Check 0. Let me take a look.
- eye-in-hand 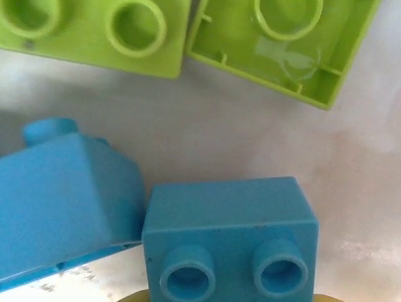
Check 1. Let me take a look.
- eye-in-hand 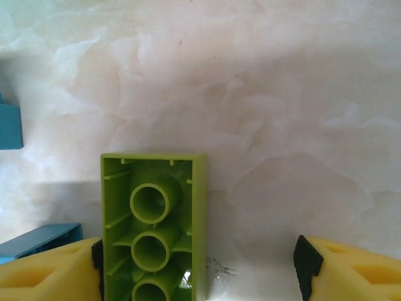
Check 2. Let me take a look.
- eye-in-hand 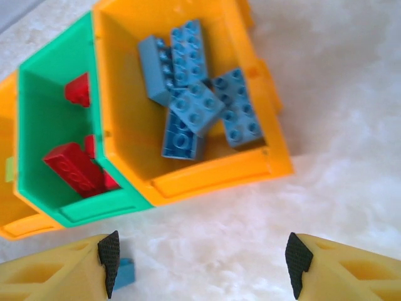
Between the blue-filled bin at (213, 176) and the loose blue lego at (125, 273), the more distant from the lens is the loose blue lego.
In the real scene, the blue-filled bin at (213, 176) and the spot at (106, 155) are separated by 80 millimeters, point to point.
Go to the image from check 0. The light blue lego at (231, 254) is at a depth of 68 millimeters.
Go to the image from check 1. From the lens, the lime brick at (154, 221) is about 84 millimeters away.
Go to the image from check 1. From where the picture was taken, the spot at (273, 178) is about 94 millimeters away.
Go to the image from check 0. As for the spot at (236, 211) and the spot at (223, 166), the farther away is the spot at (223, 166).
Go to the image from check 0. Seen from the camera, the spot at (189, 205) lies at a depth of 75 millimeters.
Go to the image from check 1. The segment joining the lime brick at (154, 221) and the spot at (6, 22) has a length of 109 millimeters.
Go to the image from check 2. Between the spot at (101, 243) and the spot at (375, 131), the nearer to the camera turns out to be the spot at (101, 243).
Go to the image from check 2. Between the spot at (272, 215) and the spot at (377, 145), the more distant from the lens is the spot at (272, 215).
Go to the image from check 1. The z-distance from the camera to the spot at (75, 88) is 107 millimeters.
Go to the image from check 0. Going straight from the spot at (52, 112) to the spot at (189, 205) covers 39 millimeters.
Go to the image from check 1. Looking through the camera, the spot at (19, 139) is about 113 millimeters away.
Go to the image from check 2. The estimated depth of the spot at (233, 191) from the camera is 216 millimeters.
